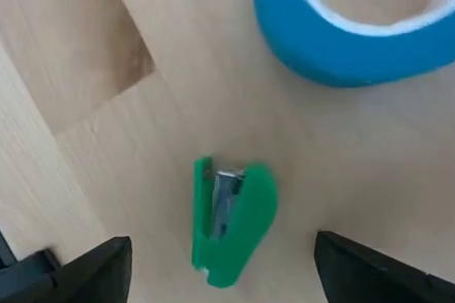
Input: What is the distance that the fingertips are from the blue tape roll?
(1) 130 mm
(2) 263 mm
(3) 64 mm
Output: 3
